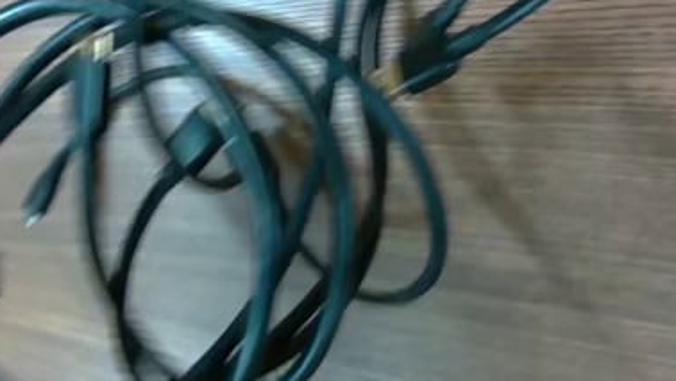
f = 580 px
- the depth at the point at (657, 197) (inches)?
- 8.9 inches
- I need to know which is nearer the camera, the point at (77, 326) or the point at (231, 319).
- the point at (231, 319)
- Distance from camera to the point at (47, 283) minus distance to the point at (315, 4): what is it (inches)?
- 4.0 inches
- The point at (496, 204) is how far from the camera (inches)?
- 9.8 inches
